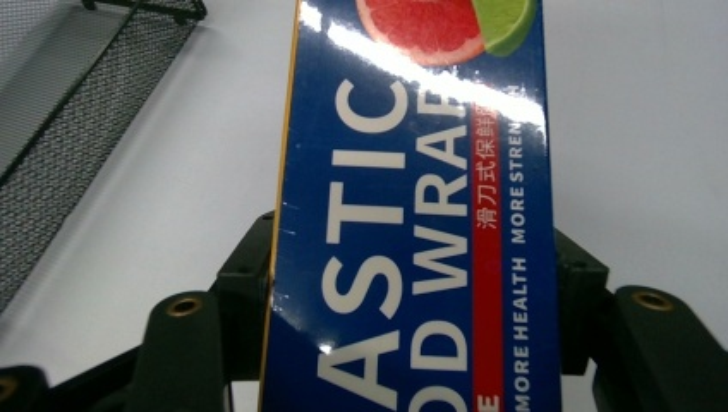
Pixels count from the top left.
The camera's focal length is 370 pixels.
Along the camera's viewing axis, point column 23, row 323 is 24 cm out.
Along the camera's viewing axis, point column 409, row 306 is 7 cm out.
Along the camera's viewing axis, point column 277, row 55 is 30 cm out.
